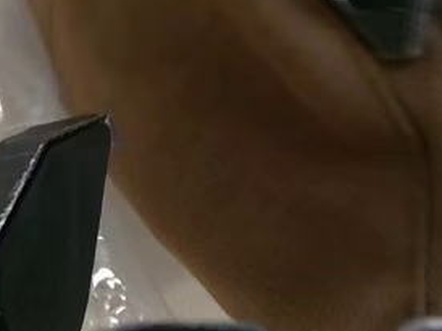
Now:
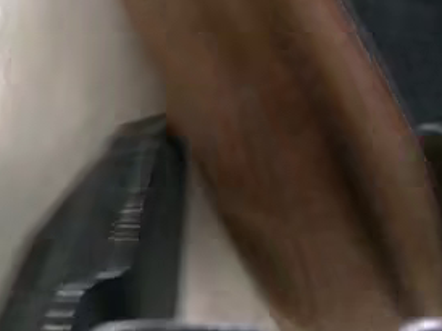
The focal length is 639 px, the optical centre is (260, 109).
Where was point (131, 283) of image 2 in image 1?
on the gripper
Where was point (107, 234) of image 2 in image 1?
on the gripper
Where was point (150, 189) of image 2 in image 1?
on the gripper
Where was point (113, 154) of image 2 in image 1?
on the gripper
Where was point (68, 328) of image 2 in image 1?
on the gripper
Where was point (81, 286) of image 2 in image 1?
on the gripper
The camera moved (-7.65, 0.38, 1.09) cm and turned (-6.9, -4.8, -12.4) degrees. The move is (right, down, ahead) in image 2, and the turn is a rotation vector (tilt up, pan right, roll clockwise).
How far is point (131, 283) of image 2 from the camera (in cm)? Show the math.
Same point in image 1: it moves with the camera, so can't triangulate
Depth ~ 6.7 cm
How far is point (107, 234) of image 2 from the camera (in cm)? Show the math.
Same point in image 1: it moves with the camera, so can't triangulate
Depth ~ 7.0 cm
